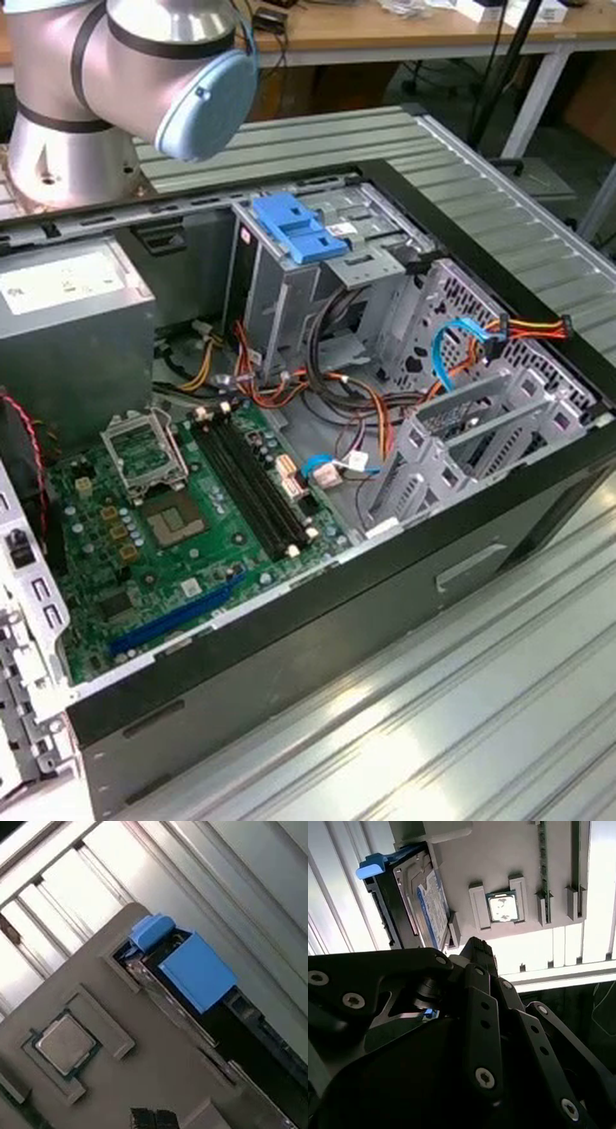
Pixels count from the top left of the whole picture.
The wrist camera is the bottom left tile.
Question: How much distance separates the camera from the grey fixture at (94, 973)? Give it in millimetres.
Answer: about 334 millimetres

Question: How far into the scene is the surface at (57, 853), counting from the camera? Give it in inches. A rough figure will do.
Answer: about 13 inches

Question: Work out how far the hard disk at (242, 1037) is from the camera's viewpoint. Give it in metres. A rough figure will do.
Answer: about 0.19 metres

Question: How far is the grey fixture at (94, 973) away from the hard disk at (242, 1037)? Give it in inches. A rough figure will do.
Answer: about 6 inches

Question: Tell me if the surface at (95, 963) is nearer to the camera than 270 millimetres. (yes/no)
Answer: no

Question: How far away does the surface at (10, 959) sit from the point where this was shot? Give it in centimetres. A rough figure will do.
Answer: about 34 centimetres

